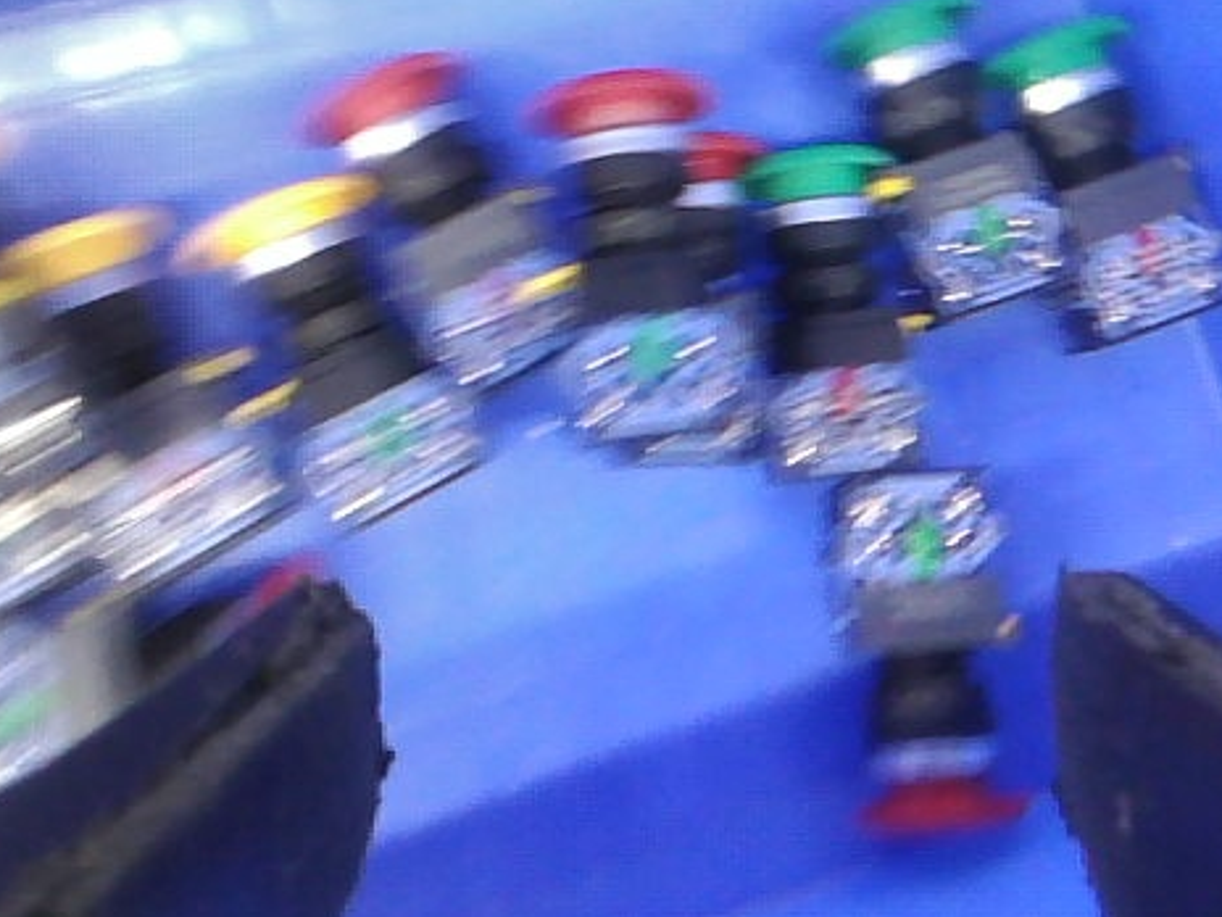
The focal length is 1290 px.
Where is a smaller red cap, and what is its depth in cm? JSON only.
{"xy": [414, 83], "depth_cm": 29.3}
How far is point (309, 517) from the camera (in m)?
0.301
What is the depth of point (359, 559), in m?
0.303
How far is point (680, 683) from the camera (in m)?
0.308
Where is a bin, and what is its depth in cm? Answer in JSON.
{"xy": [625, 862], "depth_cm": 29.8}
